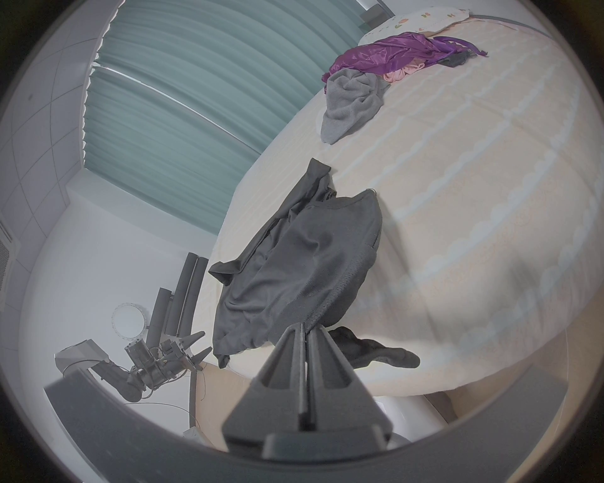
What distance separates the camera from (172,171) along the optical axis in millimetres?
1572

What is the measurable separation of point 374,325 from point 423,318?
0.170 feet

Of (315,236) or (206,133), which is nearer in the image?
(315,236)

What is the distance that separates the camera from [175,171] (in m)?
1.573

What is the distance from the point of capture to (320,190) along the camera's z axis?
0.973 feet

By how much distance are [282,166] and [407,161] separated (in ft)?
1.676

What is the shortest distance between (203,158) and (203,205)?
2.362 feet

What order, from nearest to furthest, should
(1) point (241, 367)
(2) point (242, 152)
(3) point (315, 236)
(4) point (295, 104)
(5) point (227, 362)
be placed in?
1. (3) point (315, 236)
2. (1) point (241, 367)
3. (5) point (227, 362)
4. (4) point (295, 104)
5. (2) point (242, 152)

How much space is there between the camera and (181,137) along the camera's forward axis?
128.4cm

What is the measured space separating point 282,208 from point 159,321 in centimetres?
230.3

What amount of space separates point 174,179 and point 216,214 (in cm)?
75.8

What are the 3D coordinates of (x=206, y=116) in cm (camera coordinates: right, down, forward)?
(-90.5, -119.0, 117.3)

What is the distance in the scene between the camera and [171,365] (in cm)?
28.2

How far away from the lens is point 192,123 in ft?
3.918

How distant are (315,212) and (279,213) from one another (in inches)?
5.79

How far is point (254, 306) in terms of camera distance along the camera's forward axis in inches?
12.70

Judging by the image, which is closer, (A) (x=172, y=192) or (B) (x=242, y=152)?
(B) (x=242, y=152)

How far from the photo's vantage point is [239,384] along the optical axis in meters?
1.012

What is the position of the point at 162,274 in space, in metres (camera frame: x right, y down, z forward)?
(-2.021, 0.474, 1.892)

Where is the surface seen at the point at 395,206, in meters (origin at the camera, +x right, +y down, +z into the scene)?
(0.120, -0.045, 0.188)

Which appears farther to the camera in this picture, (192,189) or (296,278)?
(192,189)

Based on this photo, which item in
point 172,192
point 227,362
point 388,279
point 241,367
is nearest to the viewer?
point 388,279

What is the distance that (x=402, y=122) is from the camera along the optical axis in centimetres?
22.1
